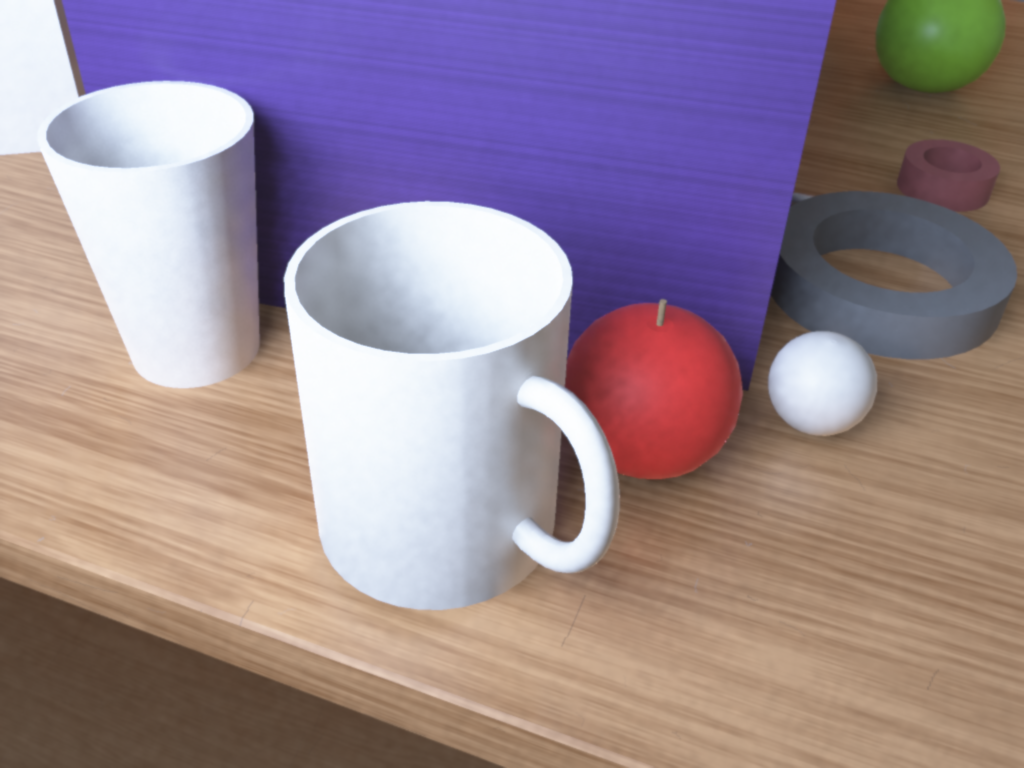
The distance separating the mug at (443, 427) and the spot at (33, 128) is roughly forty-three centimetres.
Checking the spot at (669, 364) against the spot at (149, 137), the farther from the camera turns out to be the spot at (149, 137).
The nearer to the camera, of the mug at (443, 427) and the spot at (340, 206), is the mug at (443, 427).
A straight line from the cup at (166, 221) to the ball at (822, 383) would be twenty-six centimetres long.
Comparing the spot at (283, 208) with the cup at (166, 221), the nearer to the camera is the cup at (166, 221).
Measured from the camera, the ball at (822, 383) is forty centimetres away.
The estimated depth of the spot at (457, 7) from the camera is thirty-seven centimetres.
